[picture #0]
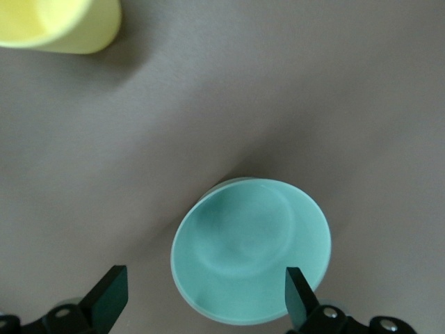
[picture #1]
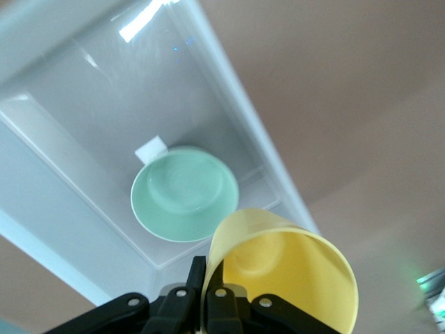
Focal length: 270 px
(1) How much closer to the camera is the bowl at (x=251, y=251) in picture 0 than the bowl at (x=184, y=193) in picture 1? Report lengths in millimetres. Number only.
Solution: 114
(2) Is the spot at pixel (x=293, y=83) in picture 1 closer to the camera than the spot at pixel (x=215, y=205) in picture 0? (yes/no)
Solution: no
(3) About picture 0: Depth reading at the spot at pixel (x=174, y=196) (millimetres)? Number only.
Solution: 223
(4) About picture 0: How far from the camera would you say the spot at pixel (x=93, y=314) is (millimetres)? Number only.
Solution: 114
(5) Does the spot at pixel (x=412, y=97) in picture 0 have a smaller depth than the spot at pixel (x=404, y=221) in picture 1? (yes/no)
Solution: yes
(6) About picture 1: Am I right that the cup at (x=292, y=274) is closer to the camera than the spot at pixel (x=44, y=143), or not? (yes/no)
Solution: yes
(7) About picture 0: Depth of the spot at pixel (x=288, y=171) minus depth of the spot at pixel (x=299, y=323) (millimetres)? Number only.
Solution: 111
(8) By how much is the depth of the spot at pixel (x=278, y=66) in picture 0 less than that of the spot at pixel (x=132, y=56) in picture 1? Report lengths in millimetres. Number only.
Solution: 72
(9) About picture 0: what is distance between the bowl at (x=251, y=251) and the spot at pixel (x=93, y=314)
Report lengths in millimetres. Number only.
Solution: 153
